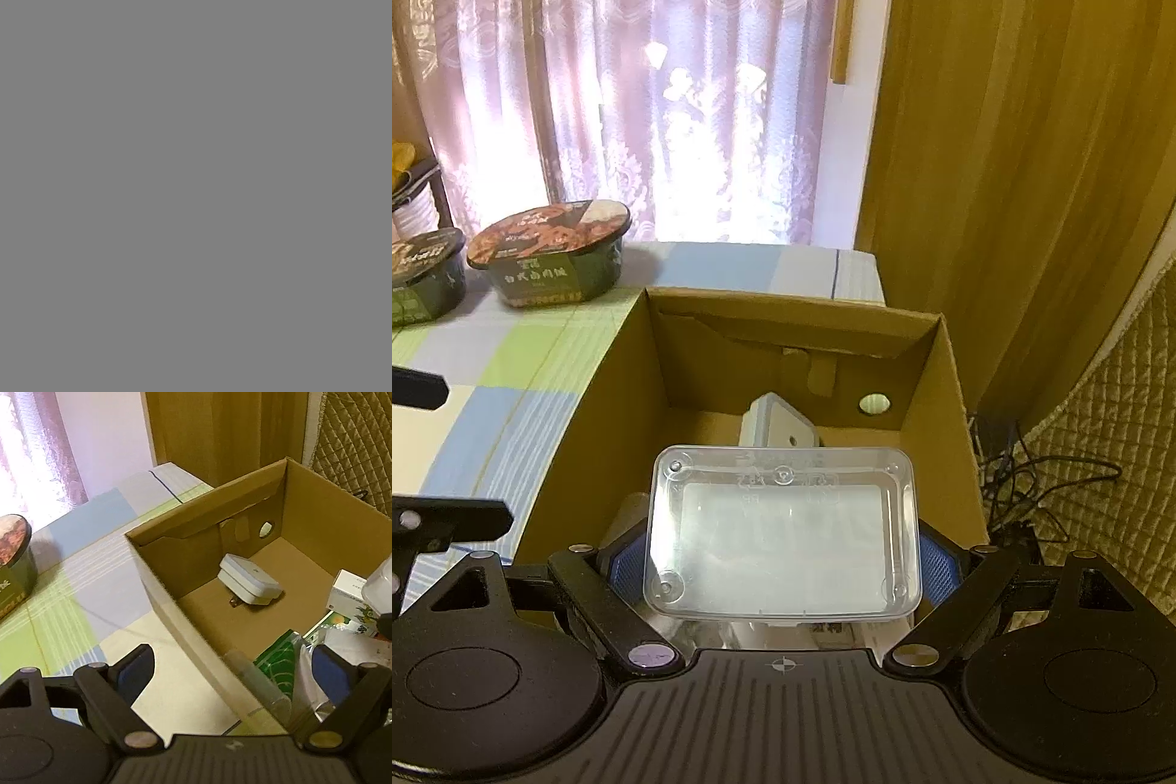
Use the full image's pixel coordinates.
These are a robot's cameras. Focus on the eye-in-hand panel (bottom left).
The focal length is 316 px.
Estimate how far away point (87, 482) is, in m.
1.167
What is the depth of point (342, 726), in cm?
6.4
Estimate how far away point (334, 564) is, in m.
0.385
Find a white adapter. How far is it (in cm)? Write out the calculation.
Pixel: (249, 585)
Endpoints: (221, 561), (272, 601)
Size in the image = sqrt((272 - 221)^2 + (601 - 561)^2) = 65 px
Real size ≈ 7.1 cm
Distance = focal length * real size / size in the image = 316 * 7.1 / 65 = 34.5 cm
